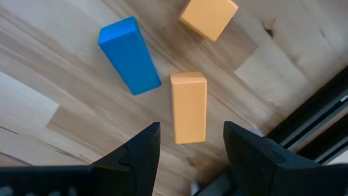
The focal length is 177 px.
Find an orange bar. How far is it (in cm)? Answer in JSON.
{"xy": [188, 107], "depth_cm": 14.9}
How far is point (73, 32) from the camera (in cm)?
15.1
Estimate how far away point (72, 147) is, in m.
0.197
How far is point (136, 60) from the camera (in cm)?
14.5
